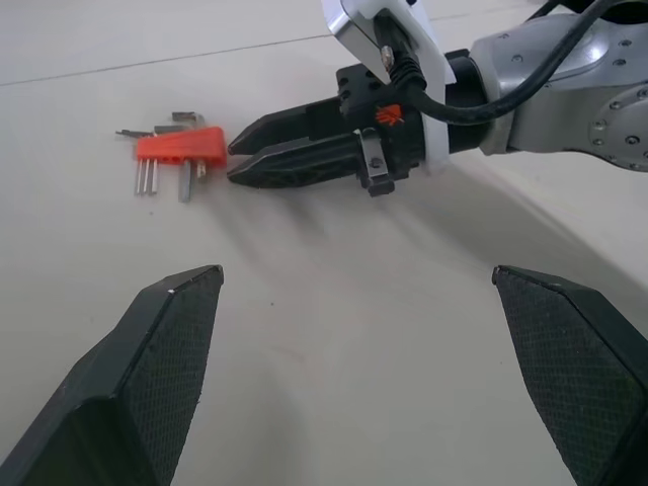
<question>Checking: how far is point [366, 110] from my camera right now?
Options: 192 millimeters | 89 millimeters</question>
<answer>192 millimeters</answer>
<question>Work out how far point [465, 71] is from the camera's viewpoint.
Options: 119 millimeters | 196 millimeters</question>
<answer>196 millimeters</answer>
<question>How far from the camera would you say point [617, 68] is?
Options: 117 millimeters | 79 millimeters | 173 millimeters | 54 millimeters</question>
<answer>173 millimeters</answer>
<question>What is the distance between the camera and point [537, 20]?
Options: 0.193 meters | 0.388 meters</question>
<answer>0.193 meters</answer>
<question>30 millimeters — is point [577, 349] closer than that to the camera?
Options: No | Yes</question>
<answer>No</answer>
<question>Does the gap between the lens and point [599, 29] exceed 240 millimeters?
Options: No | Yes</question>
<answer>No</answer>
